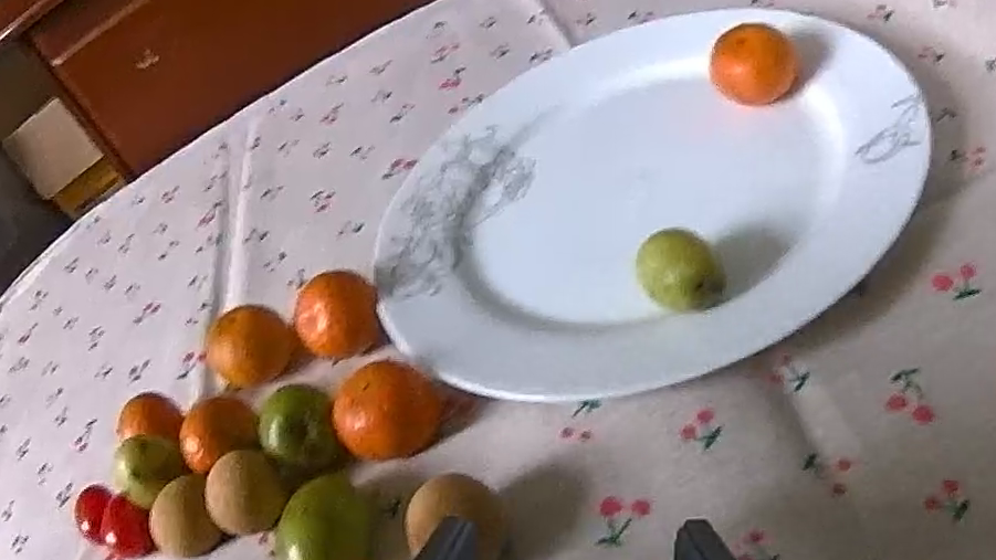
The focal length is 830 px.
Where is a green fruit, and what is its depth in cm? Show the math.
Pixel: (680, 273)
Opposite edges: (636, 270), (721, 270)
Apparent size = 721 - 636 = 85 px
Actual size ≈ 2.6 cm
Distance = focal length · actual size / apparent size = 830 · 2.6 / 85 = 25.4 cm
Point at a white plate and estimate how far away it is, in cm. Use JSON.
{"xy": [514, 233], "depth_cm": 30.6}
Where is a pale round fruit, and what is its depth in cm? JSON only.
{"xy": [244, 492], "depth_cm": 24.8}
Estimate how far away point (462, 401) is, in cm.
26.1
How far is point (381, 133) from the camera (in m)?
0.405
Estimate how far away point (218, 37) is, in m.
0.462
